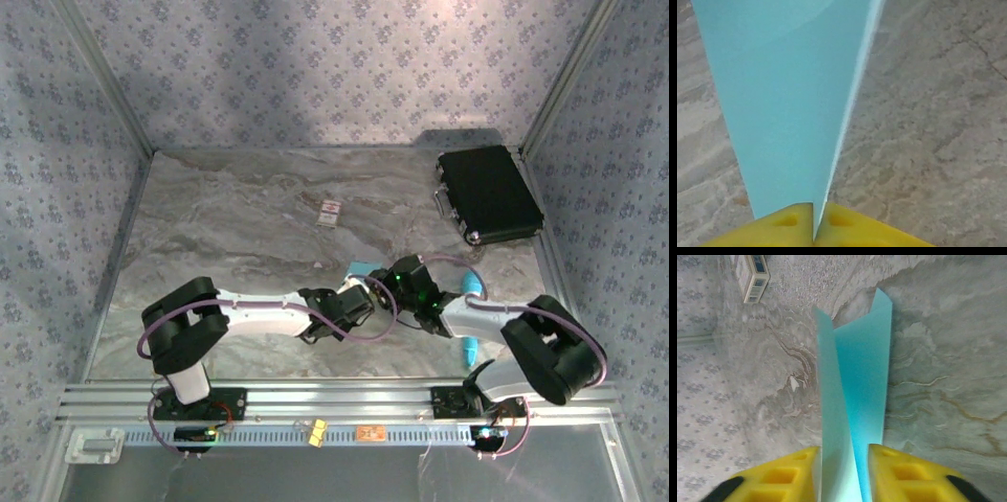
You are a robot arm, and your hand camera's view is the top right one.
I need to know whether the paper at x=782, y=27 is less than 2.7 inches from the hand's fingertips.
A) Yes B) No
A
